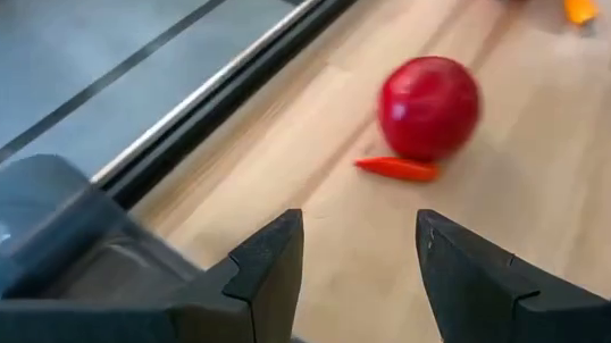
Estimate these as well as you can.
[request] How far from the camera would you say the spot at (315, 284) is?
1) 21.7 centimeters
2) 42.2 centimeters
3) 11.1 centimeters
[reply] 1)
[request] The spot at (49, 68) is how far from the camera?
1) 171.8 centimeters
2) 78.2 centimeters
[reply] 1)
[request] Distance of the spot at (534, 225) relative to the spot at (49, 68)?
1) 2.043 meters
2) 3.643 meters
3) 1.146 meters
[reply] 1)
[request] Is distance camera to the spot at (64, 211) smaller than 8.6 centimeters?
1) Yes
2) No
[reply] 2)
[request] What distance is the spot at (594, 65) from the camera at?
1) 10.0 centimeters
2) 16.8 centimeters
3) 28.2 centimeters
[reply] 3)
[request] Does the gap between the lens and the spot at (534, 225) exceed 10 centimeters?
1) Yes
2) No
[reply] 1)
